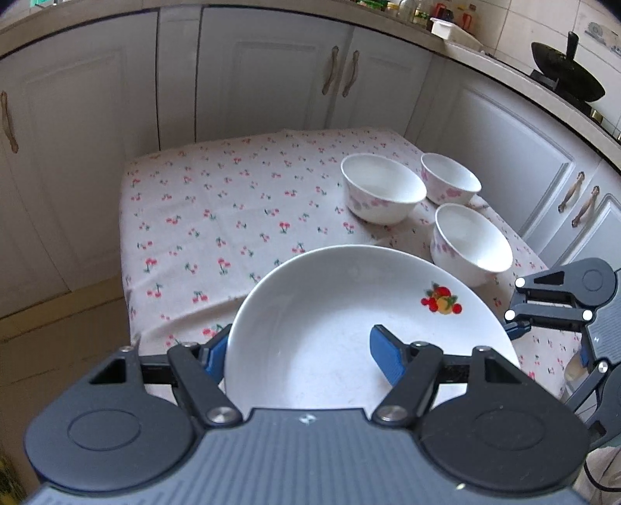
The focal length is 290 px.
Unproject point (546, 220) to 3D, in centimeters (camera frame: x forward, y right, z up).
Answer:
(62.6, 69.4, 12.1)

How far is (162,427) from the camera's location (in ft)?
0.168

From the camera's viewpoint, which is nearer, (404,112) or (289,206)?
(289,206)

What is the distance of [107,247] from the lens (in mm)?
642

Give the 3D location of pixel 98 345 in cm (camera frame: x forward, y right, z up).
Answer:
(67.9, -63.3, -25.3)

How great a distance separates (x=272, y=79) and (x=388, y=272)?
1.991 ft

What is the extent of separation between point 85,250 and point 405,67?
107.8 cm

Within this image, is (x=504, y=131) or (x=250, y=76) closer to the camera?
(x=250, y=76)

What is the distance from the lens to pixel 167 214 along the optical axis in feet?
0.994

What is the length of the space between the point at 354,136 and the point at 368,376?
1.631 ft

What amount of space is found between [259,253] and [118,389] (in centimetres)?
23.4

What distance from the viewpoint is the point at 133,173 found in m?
0.343

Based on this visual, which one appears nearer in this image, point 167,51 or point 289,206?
point 289,206

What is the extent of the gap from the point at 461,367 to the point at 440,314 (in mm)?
96

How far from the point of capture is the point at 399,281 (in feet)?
0.617

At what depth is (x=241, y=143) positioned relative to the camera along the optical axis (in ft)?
1.429

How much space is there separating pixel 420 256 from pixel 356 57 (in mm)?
611

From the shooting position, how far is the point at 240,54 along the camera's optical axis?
1.630 feet

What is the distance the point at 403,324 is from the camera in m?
0.179

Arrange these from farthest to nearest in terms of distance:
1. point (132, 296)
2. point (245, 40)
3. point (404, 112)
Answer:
point (404, 112), point (245, 40), point (132, 296)

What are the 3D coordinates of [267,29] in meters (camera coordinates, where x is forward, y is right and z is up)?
(0.474, -0.089, 0.504)

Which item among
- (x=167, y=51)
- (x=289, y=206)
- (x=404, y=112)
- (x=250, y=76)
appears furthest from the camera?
(x=404, y=112)

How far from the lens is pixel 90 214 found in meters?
0.551
